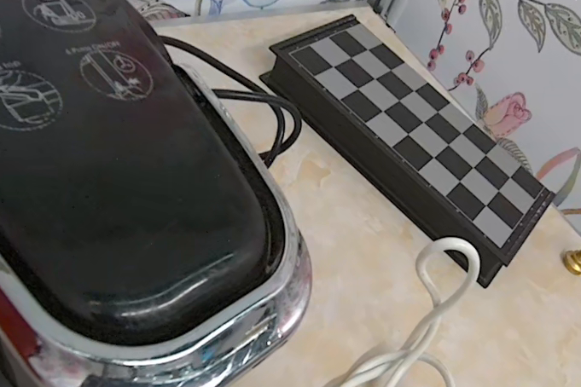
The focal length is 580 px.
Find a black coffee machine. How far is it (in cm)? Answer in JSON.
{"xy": [65, 251], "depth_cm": 14.9}
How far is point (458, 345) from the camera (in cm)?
51.7
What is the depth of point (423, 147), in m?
0.601
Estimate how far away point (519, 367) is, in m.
0.530
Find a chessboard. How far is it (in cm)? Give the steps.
Position in the image: (457, 182)
Endpoints: (297, 36), (522, 241)
Size in pixels = sqrt((522 - 297)^2 + (241 - 36)^2) = 304 px
Actual size ≈ 31.4 cm
Distance from the camera = focal length * actual size / size in pixels = 580 * 31.4 / 304 = 59.9 cm
